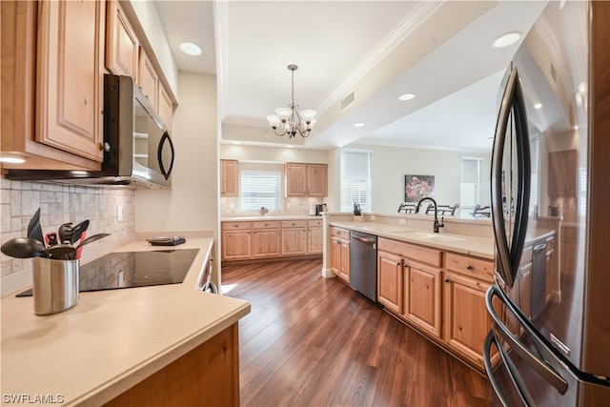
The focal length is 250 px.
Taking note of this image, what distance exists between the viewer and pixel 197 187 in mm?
2348

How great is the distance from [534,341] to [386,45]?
8.84 ft

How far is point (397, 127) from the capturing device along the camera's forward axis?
5156mm

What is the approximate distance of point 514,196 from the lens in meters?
0.89

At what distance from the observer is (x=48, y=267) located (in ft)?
2.32

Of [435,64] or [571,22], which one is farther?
[435,64]

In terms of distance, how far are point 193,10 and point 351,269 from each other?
312 centimetres

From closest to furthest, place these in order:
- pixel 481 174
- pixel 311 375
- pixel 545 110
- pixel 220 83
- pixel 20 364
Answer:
pixel 20 364 < pixel 545 110 < pixel 311 375 < pixel 220 83 < pixel 481 174

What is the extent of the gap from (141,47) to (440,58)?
7.20 feet

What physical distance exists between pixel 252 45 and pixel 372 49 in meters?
1.28

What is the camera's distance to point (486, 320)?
171cm

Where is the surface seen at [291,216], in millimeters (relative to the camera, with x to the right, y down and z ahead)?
(-306, 296, 5535)

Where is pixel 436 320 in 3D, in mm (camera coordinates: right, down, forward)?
(1102, 986, 2102)

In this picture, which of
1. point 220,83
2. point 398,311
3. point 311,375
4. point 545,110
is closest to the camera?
point 545,110

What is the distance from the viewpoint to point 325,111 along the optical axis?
4.25 m

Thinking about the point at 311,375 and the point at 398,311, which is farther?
the point at 398,311

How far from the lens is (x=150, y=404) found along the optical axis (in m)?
0.58

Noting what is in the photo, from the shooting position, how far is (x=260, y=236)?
5.02 metres

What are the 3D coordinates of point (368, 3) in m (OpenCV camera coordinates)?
(0.52, -1.66, 2.07)

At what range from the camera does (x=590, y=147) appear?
54 cm

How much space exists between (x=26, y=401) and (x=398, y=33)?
9.94 ft

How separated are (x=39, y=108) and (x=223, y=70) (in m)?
2.81

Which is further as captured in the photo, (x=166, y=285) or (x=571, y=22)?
(x=166, y=285)
